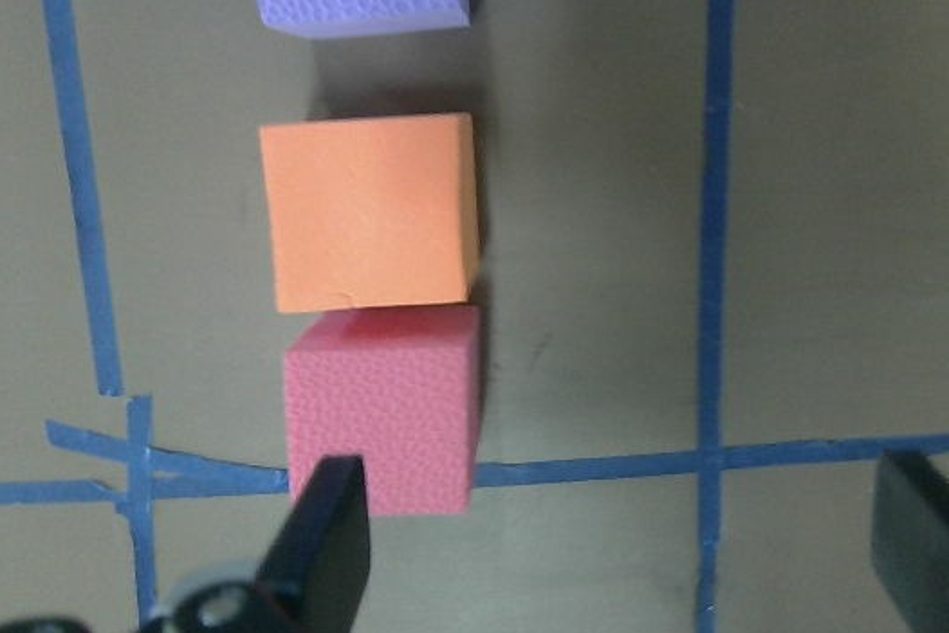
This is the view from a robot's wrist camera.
Q1. Is the pinkish-red block at (383, 381) still farther away than 300 mm along the line the tool tip is pointing?
A1. no

Q2. how far do the fingers have to go forward to get to the orange block at (370, 195)
Give it in mm. Digits only.
A2. 112

Q3. To point my fingers straight at the orange block at (370, 195), up or down in my image?
A3. up

